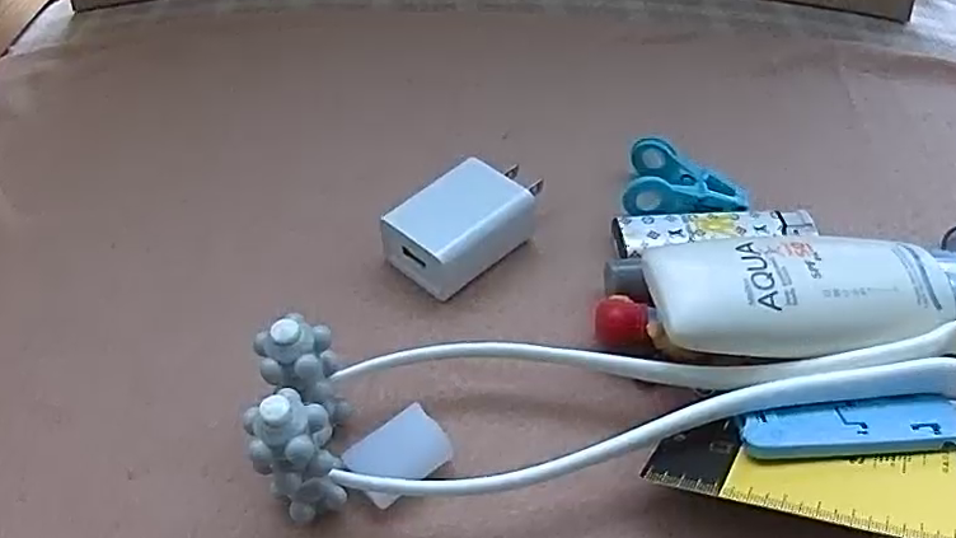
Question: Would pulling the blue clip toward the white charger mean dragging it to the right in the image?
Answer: No

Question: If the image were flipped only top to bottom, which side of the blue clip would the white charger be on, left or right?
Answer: Left

